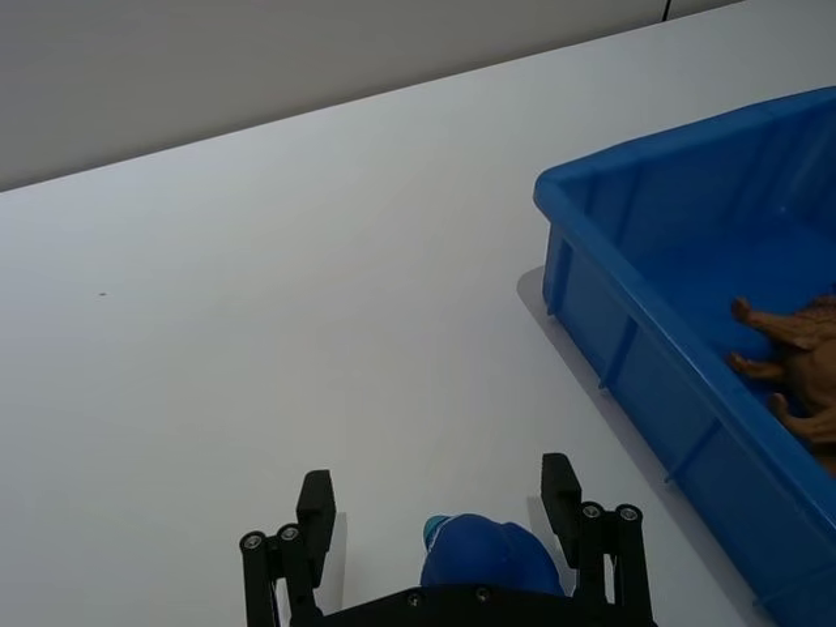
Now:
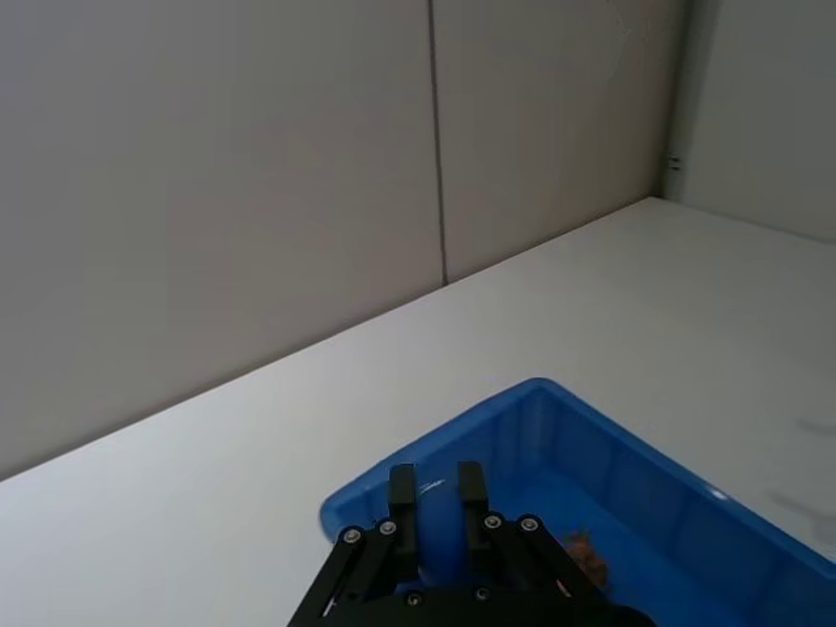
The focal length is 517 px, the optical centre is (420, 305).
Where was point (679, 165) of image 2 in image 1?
out of view
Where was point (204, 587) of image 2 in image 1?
[370, 270]
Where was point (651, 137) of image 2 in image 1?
out of view
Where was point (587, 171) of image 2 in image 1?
out of view
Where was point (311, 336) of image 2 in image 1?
[490, 55]
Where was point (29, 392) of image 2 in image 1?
[191, 49]
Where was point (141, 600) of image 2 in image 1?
[305, 269]
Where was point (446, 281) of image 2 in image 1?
[663, 17]
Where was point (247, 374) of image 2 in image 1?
[415, 84]
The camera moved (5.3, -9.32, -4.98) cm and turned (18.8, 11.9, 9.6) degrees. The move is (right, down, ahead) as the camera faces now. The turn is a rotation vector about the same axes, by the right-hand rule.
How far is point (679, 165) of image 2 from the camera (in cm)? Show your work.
In image 1: out of view, so can't triangulate
Depth ≈ 77.4 cm
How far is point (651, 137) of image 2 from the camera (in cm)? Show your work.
In image 1: out of view, so can't triangulate
Depth ≈ 78.5 cm
